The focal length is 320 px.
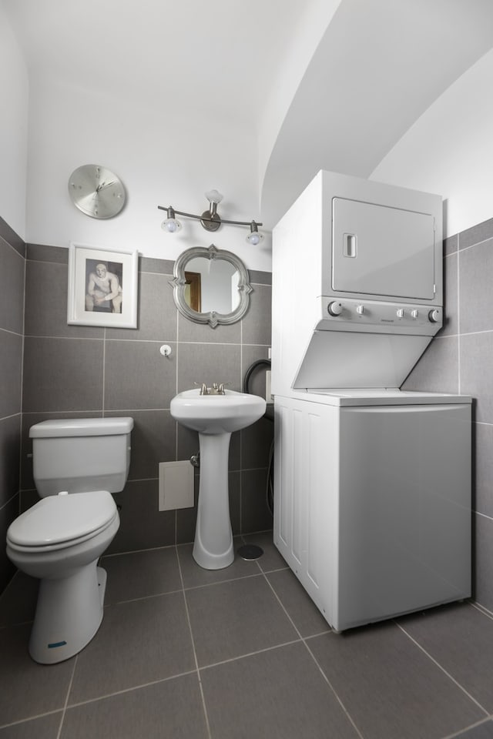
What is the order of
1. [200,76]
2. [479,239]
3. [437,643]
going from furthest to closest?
[200,76] > [479,239] > [437,643]

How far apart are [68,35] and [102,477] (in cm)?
211

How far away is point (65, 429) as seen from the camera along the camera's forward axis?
1503 millimetres

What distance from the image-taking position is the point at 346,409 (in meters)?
1.20

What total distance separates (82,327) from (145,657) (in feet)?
4.89

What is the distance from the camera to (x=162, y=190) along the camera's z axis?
1.90 m

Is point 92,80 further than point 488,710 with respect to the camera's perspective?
Yes

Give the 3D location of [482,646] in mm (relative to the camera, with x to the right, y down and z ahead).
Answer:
(870, 1020, 1182)

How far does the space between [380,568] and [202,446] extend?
37.1 inches

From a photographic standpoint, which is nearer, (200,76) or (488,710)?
(488,710)

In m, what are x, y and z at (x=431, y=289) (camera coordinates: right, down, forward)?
(0.88, -0.38, 1.52)

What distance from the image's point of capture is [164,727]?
901mm

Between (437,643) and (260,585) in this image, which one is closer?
(437,643)

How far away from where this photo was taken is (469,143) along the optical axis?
4.77 ft

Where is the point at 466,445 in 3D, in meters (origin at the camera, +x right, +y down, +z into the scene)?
(0.96, 0.33, 1.40)

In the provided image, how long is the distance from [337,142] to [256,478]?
2.03 meters

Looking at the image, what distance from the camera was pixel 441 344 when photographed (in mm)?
1590

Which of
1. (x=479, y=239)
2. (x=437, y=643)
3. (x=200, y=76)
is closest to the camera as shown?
(x=437, y=643)

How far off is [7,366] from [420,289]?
1958 mm

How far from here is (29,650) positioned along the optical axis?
1141 millimetres

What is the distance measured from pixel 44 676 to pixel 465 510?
170 centimetres

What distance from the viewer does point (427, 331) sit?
1.55m

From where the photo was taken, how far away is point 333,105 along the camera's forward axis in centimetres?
157
